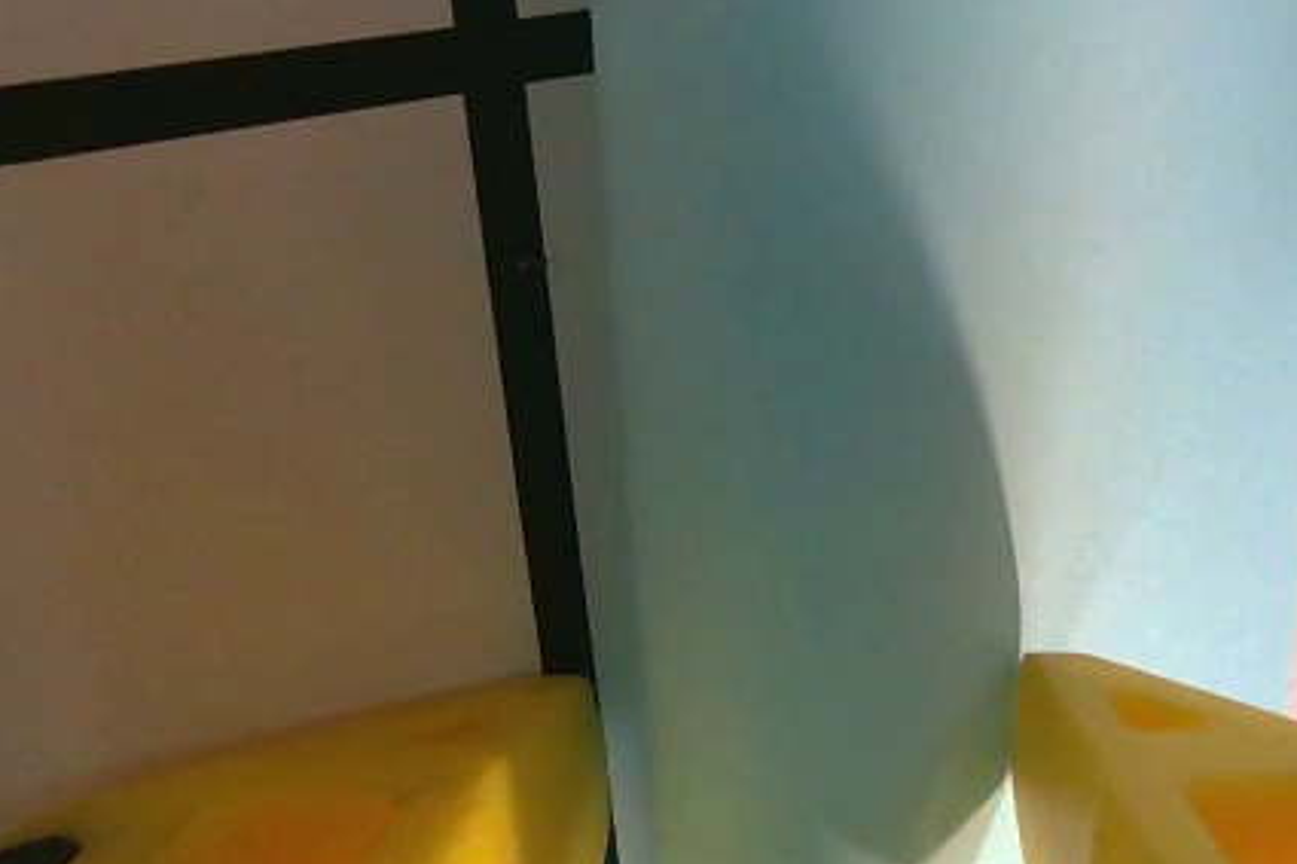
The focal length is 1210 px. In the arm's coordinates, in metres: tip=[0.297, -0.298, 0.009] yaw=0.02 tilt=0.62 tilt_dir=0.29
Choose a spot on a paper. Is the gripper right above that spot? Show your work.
Paper: at (990, 80)
Going straight down, the gripper lands at: (759, 682)
Offset right in the picture ≈ 0.021 m
Offset up in the picture ≈ 0.047 m
Picture right, in the arm's axes = (cos(yaw), sin(yaw)) = (cos(0.02), sin(0.02)) = (1.000, 0.020)
Picture up, in the arm's axes = (-sin(yaw), cos(yaw)) = (-0.020, 1.000)
Move = offset right × picture right + offset up × picture up = 0.021 × (1.000, 0.020) + 0.047 × (-0.020, 1.000) = (0.020, 0.047) m
Target = tip + move = (0.297, -0.298) + (0.020, 0.047) = (0.317, -0.251) m
Length of the move = √(0.020² + 0.047²) = 0.051 m
Lined up (within 0.02 m)? 0.051 ≥ 0.02, so no
